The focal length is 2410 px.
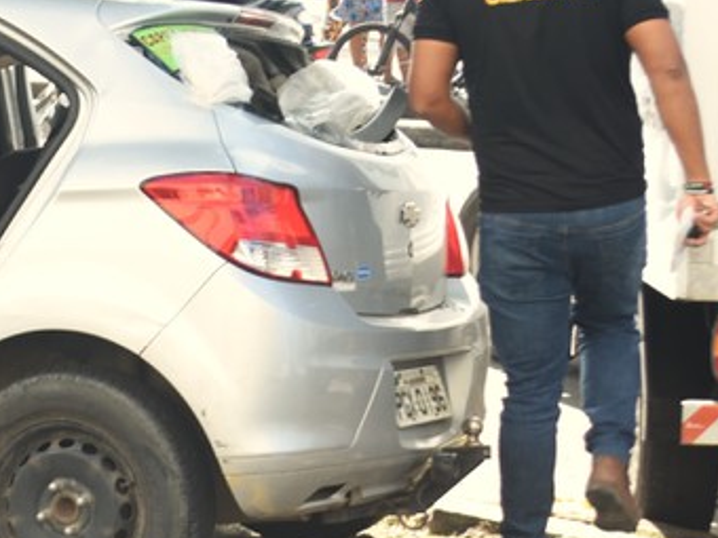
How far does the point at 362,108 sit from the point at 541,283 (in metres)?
0.66

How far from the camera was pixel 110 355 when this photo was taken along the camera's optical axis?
5.77m

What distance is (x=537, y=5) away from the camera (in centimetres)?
613

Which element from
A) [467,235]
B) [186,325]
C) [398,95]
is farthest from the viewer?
[467,235]

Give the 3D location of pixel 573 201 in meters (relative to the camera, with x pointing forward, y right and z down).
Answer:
(6.13, 0.54, -0.17)

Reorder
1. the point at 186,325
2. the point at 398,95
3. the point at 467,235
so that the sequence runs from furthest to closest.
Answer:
the point at 467,235 > the point at 398,95 > the point at 186,325

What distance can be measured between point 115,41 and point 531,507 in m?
1.59

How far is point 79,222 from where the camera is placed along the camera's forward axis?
5.69 metres

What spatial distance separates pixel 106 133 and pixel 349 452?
0.95 m

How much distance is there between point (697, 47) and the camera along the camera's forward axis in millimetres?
6539

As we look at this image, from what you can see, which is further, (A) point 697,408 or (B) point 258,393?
(A) point 697,408

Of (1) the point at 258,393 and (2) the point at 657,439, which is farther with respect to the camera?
(2) the point at 657,439

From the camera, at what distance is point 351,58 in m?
18.7

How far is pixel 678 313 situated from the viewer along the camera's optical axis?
7.03 metres

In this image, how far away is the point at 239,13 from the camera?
636cm

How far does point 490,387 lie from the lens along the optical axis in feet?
33.3

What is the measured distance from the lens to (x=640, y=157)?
20.4 feet

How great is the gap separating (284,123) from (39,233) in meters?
0.69

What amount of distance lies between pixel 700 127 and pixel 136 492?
1705 mm

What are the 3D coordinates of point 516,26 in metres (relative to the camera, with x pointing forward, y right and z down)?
(6.15, 0.40, -0.62)

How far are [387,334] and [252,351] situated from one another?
1.35 ft

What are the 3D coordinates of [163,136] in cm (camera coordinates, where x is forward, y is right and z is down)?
(572, -46, -32)

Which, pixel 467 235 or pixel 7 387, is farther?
pixel 467 235
